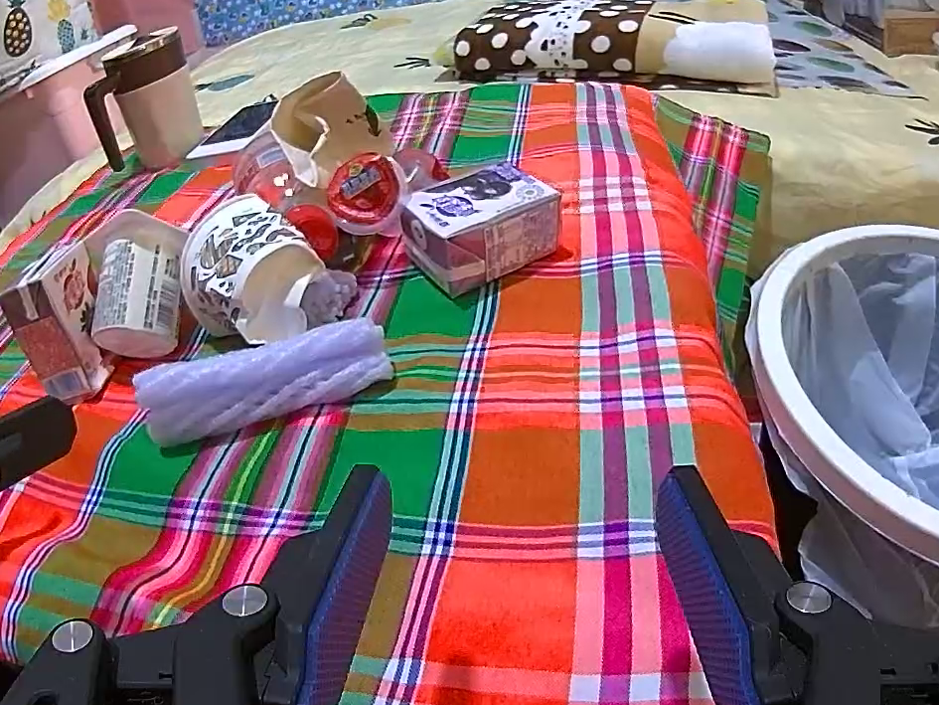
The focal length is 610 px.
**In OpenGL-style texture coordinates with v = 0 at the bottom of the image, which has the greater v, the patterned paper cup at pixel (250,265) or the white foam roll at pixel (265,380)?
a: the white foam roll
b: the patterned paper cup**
b

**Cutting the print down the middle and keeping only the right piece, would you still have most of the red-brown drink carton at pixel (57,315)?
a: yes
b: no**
b

